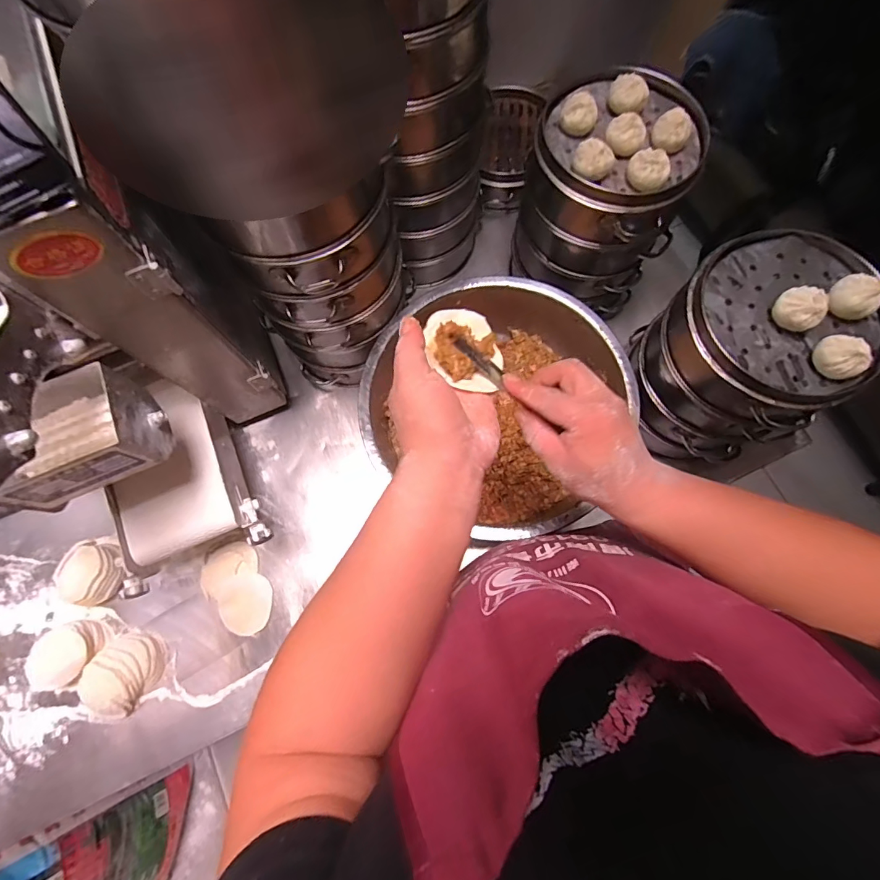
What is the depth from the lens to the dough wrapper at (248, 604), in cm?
62.0
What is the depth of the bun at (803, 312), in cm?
44.0
